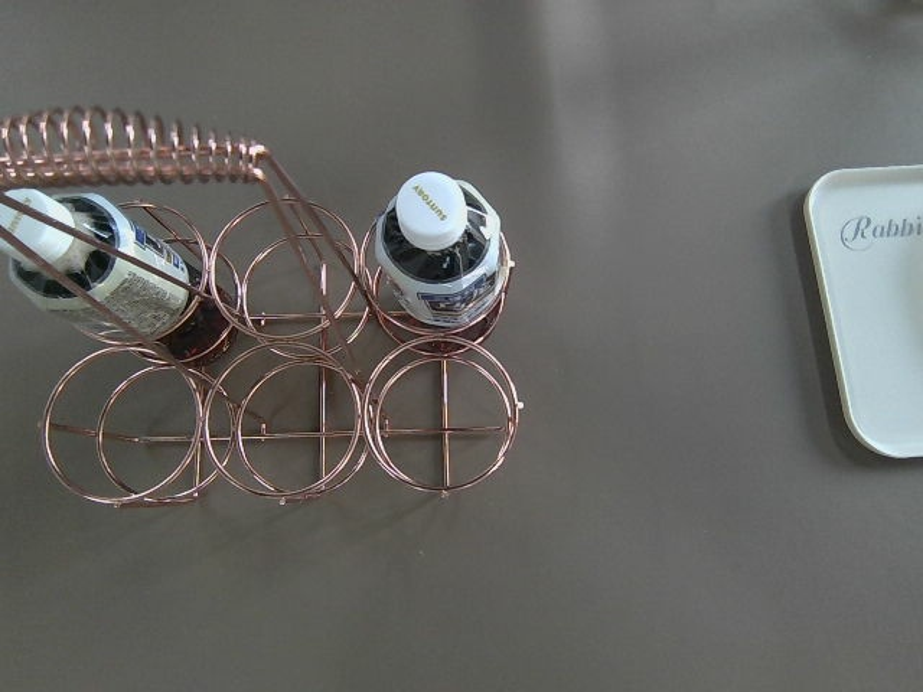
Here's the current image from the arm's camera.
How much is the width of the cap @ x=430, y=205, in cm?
Around 3.0cm.

